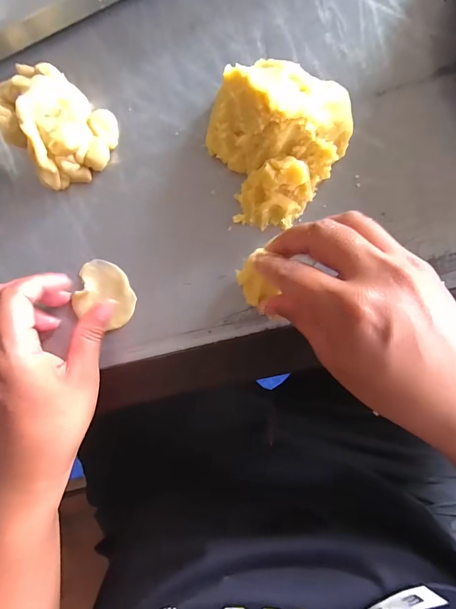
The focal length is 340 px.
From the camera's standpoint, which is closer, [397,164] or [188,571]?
[188,571]

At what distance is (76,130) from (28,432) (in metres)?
0.224

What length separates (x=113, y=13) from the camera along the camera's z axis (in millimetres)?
277

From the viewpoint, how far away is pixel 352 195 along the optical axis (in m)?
0.265

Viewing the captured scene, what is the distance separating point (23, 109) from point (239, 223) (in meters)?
0.171

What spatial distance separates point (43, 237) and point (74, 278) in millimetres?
43

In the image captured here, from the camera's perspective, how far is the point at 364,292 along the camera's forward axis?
0.563 feet

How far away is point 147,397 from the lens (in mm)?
276

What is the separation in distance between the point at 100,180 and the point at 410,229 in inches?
9.90

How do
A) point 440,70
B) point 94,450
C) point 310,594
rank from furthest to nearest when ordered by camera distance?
point 94,450 > point 440,70 > point 310,594

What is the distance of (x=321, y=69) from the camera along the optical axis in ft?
0.870

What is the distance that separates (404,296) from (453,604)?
0.183 metres

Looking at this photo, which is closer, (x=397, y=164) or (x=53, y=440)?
(x=53, y=440)

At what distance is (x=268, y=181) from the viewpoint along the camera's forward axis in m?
0.249

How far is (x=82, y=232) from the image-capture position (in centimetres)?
28.8

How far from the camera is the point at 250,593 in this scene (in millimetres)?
228

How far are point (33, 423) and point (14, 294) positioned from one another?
0.086 metres

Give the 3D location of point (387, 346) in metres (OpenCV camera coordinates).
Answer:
(0.080, 0.021, 0.173)

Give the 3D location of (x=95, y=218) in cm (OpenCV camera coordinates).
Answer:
(-11.1, -7.2, 28.7)

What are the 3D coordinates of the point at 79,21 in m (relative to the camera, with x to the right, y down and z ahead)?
(-0.120, -0.229, 0.277)

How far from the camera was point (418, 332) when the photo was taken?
0.572 ft

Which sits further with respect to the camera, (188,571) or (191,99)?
(191,99)

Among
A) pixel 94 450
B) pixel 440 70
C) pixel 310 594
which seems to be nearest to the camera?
pixel 310 594
